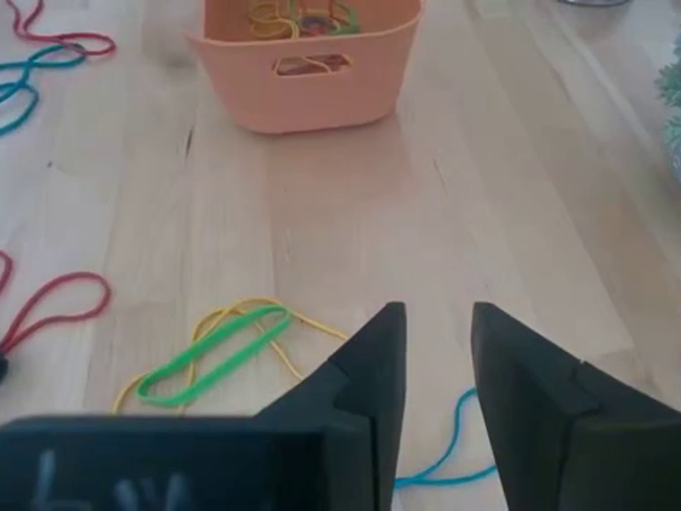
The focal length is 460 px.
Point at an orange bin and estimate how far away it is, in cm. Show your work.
Position in the image: (277, 104)
Opposite edges: (203, 66), (405, 66)
Span in pixels = 405 - 203 = 202 px
Physical span: about 12.1 cm
Depth = focal length * physical span / span in pixels = 460 * 12.1 / 202 = 27.6 cm
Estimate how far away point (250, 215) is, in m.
0.29
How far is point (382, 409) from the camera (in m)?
0.07
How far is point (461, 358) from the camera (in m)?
0.24
